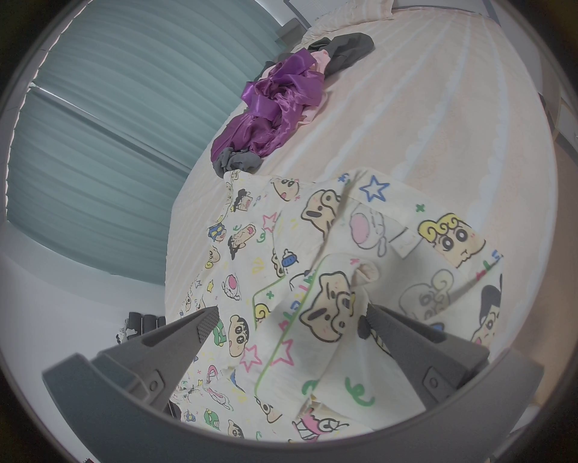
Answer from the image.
The distance between the lens and the point at [268, 361] is 10 cm.
From where the picture was taken, the point at [373, 276] is about 11 cm away.
The distance from the camera to the point at [275, 196] comes out to 20 cm.
